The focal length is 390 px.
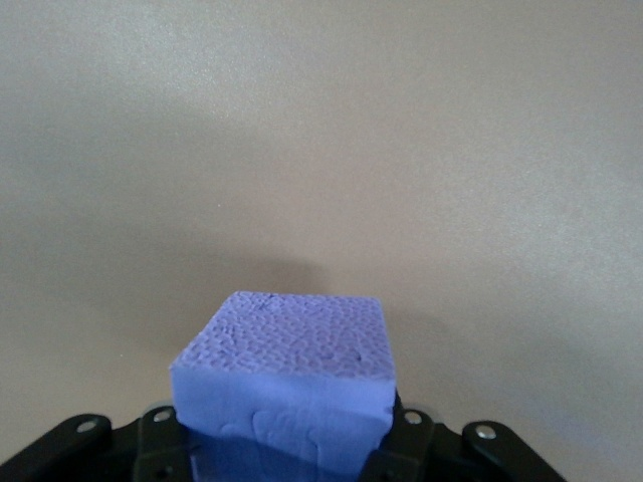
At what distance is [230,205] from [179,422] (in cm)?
11.9

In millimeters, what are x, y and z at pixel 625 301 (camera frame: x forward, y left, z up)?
(201, -156, -29)

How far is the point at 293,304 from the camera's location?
5.37 inches

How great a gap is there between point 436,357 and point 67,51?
0.250 metres

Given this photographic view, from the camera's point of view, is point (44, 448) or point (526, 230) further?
point (526, 230)

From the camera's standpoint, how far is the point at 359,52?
0.620 ft

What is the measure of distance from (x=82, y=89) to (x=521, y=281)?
249 mm

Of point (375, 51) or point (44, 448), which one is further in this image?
point (375, 51)

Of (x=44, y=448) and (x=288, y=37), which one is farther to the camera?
(x=288, y=37)

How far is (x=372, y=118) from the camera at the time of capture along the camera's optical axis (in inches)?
7.62

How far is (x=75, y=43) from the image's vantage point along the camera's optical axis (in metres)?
0.196

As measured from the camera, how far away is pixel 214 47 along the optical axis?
19.2 centimetres

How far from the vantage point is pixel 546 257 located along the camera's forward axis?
0.199 m

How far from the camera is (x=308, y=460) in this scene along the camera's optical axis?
0.330 ft

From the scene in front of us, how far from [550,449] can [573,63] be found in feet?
0.669

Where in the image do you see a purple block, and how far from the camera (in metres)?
(286,388), 0.095 metres

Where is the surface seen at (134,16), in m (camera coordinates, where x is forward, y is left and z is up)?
(0.192, 0.095, 0.114)

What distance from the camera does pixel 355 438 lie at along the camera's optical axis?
0.098m
